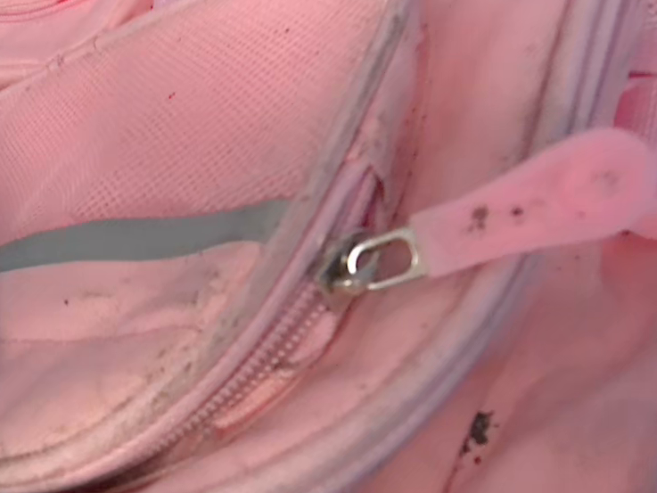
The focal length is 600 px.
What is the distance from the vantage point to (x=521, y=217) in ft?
0.336

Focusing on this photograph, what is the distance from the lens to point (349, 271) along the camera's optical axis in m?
0.101

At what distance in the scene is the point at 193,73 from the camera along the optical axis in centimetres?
14.0

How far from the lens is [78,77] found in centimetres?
15.7

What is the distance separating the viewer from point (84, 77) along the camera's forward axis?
0.513 feet

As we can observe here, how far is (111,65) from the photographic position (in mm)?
154

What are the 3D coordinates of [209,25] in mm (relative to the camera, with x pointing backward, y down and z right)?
(-146, -47, -28)

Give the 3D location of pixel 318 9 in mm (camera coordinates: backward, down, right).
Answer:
(-136, -44, -4)

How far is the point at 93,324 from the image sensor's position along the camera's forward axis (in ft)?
0.354

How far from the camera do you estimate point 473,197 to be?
0.102m

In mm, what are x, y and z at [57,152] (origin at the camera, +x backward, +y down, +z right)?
(-146, -24, -69)

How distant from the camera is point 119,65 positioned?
152mm
